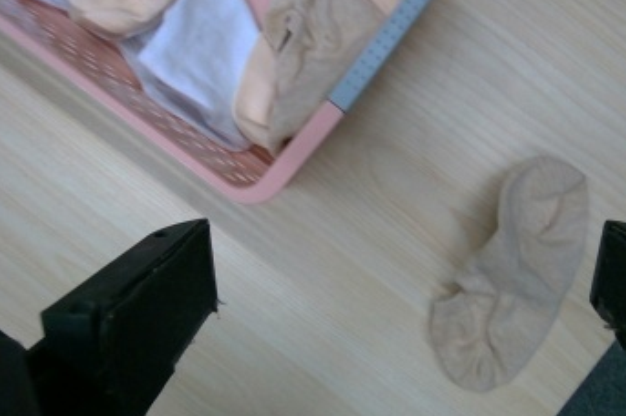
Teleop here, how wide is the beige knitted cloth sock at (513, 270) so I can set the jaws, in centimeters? Close to 6.7cm.
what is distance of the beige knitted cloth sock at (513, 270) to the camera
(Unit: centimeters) Its depth is about 27.1cm.
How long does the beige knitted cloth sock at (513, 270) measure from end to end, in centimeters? It comes to about 16.9cm.
